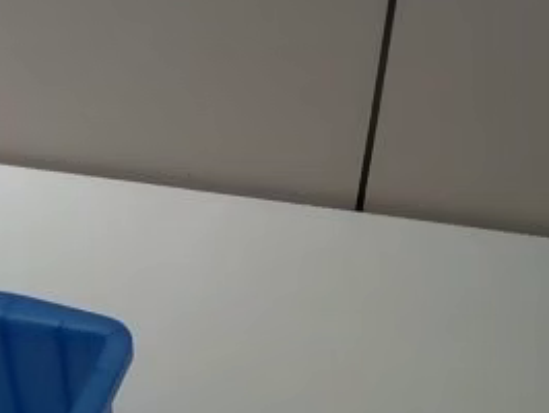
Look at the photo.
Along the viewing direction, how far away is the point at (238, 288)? Around 0.43 m.
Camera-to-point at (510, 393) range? 0.38 m.
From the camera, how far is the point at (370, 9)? The camera is 0.44 m from the point at (370, 9).
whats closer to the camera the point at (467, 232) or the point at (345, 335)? Closer: the point at (345, 335)
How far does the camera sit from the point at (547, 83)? I'd say 0.45 m.
